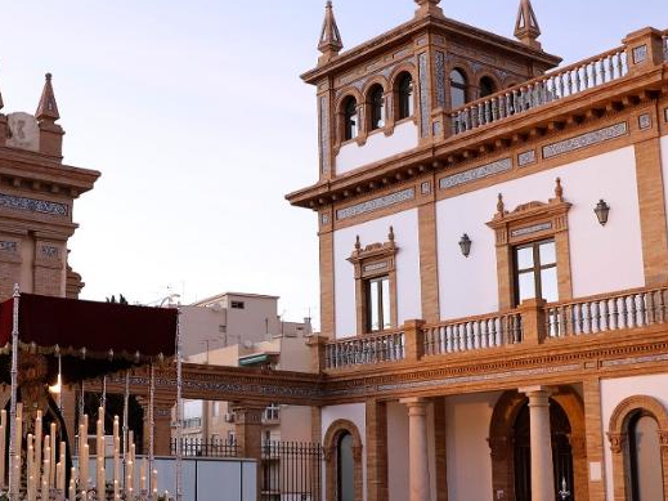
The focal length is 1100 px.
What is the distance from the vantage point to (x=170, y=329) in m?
13.5

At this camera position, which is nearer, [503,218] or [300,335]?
[503,218]

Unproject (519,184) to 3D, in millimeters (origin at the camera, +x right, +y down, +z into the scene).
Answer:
(3982, -1421, 25039)

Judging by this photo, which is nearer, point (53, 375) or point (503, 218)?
point (53, 375)

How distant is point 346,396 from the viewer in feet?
86.2

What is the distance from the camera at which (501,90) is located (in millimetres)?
26145

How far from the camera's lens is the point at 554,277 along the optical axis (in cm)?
2436

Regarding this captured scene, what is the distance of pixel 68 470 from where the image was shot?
556 inches

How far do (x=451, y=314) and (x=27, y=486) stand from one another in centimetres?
1528

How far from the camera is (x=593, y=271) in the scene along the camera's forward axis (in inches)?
928

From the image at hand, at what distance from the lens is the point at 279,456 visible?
29.4 meters

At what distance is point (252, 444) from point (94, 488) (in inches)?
640

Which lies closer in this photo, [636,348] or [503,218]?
[636,348]

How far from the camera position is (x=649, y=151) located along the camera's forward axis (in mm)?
22746

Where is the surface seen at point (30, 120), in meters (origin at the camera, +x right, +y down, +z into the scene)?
(-5.43, -2.34, 19.36)

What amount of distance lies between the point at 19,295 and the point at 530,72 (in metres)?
19.9

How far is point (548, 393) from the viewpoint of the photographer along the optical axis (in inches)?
879

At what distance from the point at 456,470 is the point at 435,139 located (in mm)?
7618

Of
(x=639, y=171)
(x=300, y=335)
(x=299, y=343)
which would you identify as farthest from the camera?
(x=300, y=335)

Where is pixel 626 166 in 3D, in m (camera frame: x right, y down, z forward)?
(5.75, -1.65, 23.20)

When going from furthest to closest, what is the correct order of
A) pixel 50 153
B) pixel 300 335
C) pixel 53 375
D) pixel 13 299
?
pixel 300 335
pixel 50 153
pixel 53 375
pixel 13 299

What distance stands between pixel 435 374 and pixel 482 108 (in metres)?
6.39

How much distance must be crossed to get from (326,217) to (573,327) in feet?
30.4
